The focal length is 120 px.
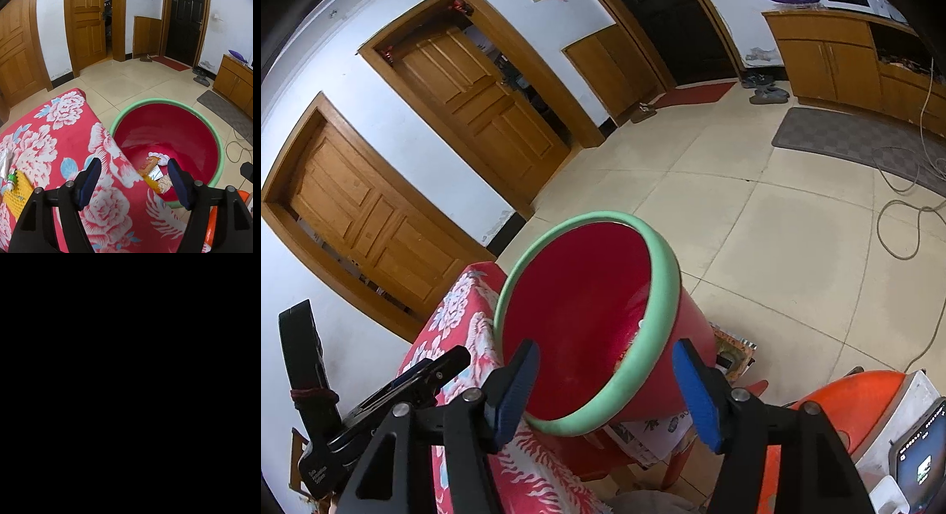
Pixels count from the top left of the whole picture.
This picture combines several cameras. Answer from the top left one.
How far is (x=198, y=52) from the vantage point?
159.3 centimetres

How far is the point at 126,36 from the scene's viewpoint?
1655 millimetres

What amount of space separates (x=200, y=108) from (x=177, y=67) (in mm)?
1183

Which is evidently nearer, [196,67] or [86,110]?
[86,110]

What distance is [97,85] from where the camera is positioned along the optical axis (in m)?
1.412

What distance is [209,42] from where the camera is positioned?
1.283 m

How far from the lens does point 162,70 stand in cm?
172.4

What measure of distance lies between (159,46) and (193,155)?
2681mm

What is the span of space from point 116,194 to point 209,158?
0.218 m

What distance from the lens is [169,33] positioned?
188.1cm

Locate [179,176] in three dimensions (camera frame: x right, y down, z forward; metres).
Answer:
(0.041, 0.040, 0.082)

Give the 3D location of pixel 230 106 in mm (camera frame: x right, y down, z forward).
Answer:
(1359, -277, 1126)

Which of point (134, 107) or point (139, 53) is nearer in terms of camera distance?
point (134, 107)

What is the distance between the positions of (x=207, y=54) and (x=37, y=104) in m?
2.772

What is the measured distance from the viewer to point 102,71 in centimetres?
168.2

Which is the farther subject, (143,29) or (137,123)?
(143,29)

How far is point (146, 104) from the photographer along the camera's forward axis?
0.283m

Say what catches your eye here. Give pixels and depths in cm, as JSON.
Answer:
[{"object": "red mat", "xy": [171, 62], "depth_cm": 201.1}, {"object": "floral-covered counter", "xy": [59, 140], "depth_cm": 20.9}]
